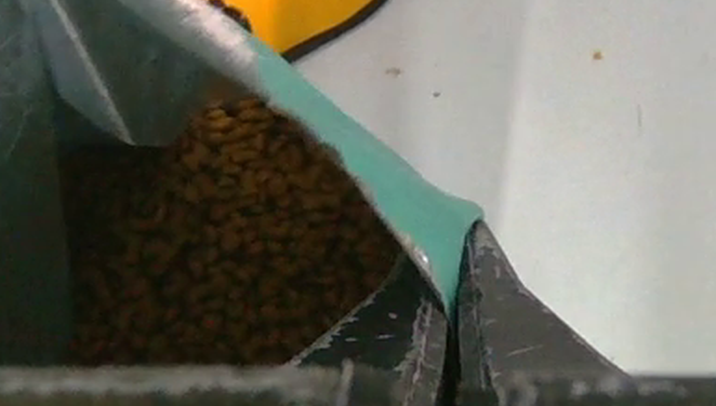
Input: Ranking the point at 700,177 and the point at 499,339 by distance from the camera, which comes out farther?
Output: the point at 700,177
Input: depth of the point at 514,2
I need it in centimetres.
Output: 59.1 cm
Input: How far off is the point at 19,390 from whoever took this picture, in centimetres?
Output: 3.7 cm
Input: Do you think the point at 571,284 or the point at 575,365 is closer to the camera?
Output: the point at 575,365
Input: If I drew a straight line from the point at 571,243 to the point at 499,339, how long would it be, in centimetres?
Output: 45.0 cm
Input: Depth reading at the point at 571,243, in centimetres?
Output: 52.0 cm
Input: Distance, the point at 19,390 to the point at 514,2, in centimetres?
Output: 59.2 cm
